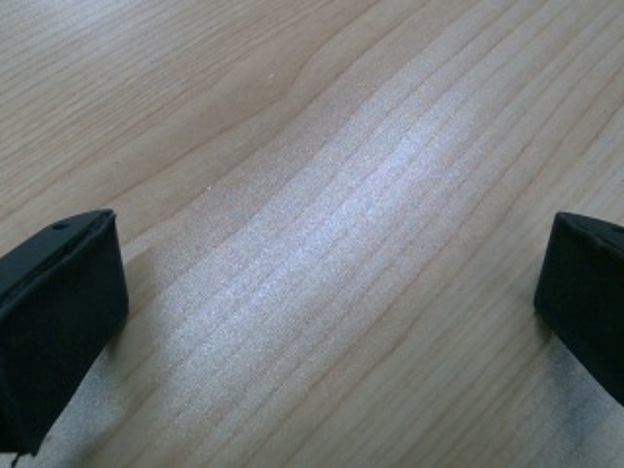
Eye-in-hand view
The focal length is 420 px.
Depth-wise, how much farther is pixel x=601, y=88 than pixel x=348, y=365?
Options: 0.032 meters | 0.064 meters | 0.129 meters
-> 0.032 meters
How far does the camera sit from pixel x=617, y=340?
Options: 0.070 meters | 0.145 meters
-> 0.070 meters
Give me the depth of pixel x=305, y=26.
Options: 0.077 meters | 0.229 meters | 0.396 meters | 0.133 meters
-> 0.133 meters
